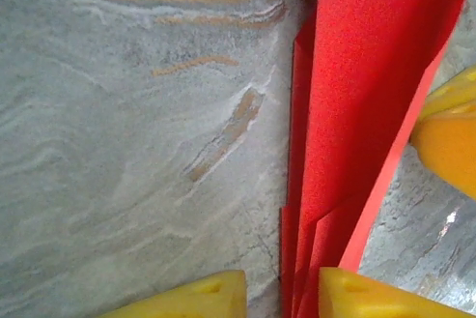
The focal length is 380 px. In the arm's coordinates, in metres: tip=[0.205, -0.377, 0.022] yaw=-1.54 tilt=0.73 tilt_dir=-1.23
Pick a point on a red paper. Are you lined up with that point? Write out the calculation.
Red paper: at (377, 58)
Spot straight below the gripper: (263, 277)
Error right in the picture ~ 0.037 m
Error up in the picture ~ 0.055 m
Picture right, in the arm's axes = (cos(yaw), sin(yaw)) = (cos(-1.54), sin(-1.54)) = (0.031, -1.000)
Picture up, in the arm's axes = (-sin(yaw), cos(yaw)) = (1.000, 0.031)
Move = error right * picture right + error up * picture up = 0.037 * (0.031, -1.000) + 0.055 * (1.000, 0.031) = (0.056, -0.035) m
Goal = tip + move = (0.205, -0.377) + (0.056, -0.035) = (0.261, -0.412) m
Length of the move = sqrt(0.056**2 + (-0.035)**2) = 0.066 m
Lined up (within 0.02 m)? 0.066 >= 0.02, so no
